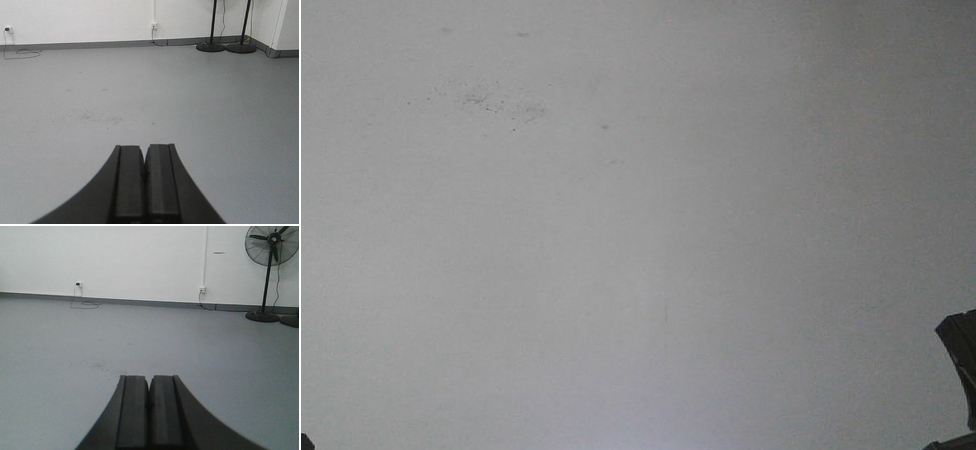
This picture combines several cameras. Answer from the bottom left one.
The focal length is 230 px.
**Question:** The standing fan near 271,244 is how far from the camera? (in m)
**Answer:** 2.75 m.

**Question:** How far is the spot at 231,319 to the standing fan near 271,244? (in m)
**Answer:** 0.98 m.

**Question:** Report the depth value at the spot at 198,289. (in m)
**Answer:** 3.41 m.

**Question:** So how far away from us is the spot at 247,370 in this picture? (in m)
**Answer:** 1.87 m.

